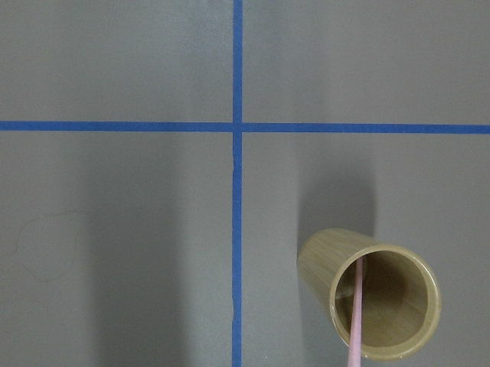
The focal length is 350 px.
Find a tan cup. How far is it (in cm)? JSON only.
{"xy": [400, 288], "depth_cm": 29.7}
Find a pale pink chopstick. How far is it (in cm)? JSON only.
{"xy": [354, 344], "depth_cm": 24.0}
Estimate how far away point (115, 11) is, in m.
0.369
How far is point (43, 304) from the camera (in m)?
0.364
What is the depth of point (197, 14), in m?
0.372
